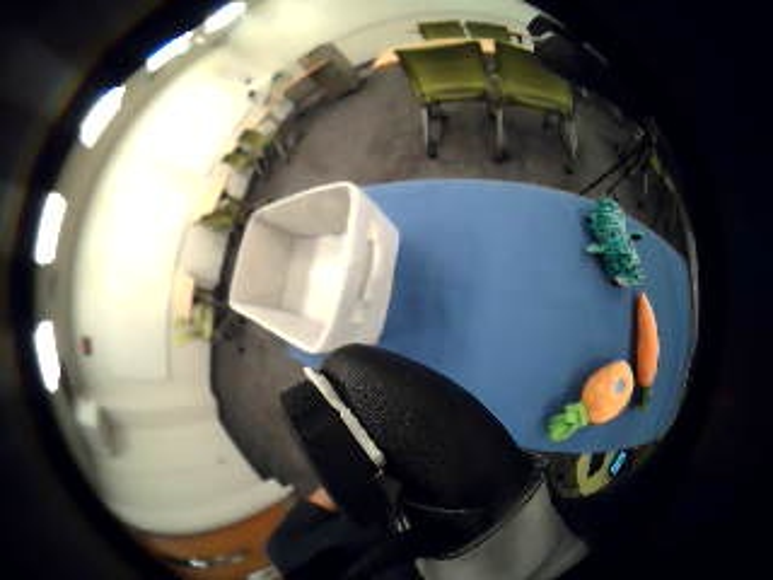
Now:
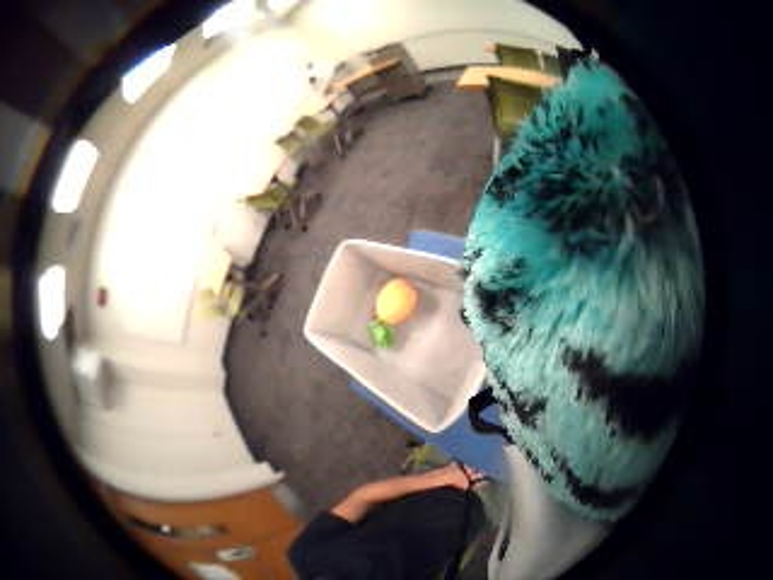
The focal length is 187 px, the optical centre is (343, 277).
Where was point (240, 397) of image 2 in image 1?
[235, 419]
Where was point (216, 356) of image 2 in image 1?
[203, 383]
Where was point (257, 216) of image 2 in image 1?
[215, 236]
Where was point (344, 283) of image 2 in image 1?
[260, 255]
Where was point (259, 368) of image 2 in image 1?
[245, 385]
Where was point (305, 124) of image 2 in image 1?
[248, 138]
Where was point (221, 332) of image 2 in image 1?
[202, 357]
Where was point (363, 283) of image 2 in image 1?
[280, 253]
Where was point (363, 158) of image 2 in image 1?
[306, 159]
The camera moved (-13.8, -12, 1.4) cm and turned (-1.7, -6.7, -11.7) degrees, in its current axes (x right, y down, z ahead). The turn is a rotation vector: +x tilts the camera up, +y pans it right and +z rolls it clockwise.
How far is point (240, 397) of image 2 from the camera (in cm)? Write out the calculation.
Match in image 1: (235, 419)
Lens distortion: too large to triangulate
Depth by eye ≈ 192.9 cm
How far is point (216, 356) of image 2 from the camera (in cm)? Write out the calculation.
Match in image 1: (203, 383)
Lens distortion: too large to triangulate
Depth by eye ≈ 240.4 cm
